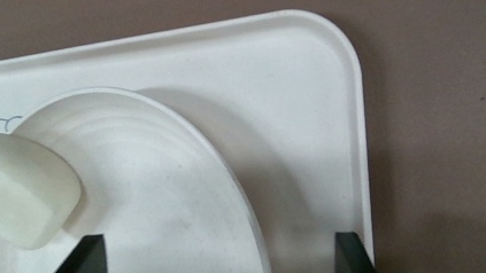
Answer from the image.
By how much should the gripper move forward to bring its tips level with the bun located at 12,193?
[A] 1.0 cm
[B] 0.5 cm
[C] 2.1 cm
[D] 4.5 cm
D
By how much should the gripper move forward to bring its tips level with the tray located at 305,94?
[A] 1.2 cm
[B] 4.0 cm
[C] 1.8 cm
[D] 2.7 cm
B
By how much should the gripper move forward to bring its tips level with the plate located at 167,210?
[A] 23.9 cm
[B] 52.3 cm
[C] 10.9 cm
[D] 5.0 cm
D
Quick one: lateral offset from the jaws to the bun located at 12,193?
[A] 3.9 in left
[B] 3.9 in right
A
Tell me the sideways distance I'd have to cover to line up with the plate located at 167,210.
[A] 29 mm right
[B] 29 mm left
B
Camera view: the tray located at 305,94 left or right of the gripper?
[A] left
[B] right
B
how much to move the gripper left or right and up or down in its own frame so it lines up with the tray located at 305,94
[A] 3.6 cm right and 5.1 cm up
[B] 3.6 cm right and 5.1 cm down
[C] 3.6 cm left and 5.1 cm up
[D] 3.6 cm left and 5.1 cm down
A
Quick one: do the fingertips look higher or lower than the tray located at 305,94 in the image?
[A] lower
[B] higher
A
